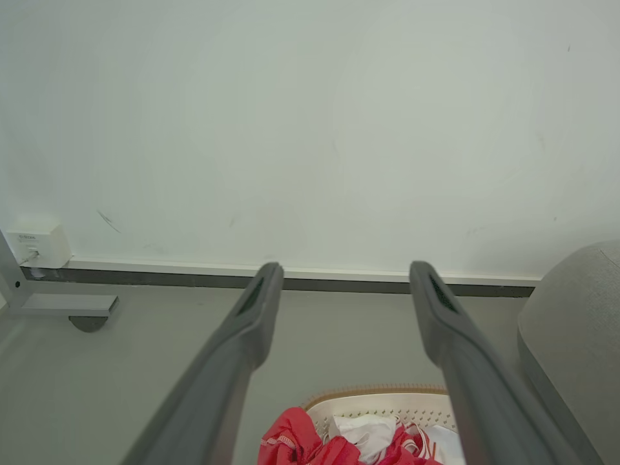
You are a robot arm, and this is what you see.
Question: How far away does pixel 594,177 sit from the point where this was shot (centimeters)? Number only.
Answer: 65.6

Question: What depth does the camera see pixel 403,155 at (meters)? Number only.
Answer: 0.642

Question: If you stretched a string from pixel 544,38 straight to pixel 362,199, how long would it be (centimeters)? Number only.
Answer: 44.2

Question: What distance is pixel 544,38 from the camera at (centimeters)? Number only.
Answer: 52.3

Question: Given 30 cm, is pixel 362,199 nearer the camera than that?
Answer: Nope

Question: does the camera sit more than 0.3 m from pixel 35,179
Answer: Yep

